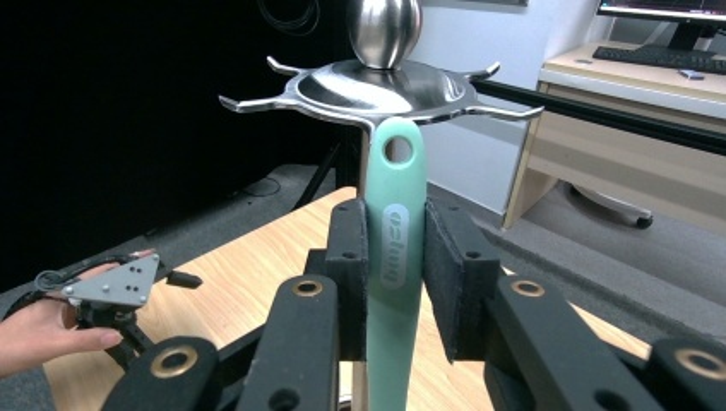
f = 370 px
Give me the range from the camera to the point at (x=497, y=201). 1694 millimeters
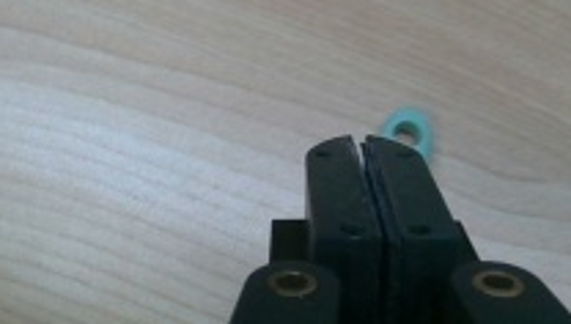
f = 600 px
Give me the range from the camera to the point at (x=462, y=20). 184 millimeters
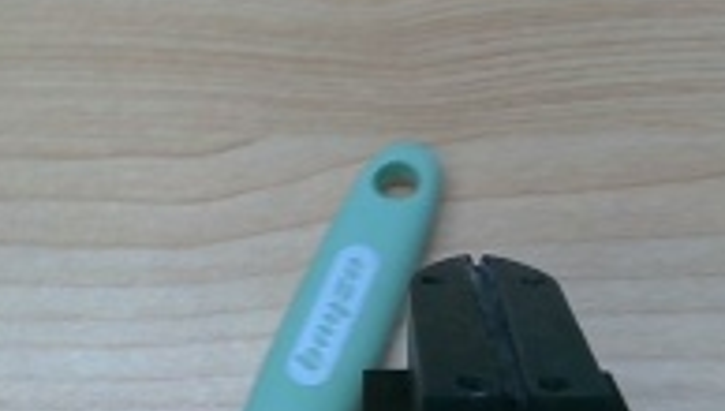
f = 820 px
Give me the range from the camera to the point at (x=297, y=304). 133 millimeters
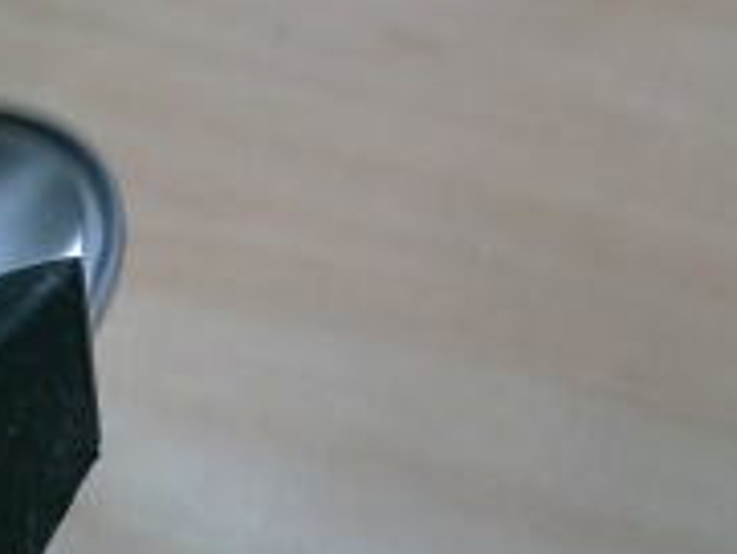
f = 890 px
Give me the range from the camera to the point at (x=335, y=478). 194 millimeters
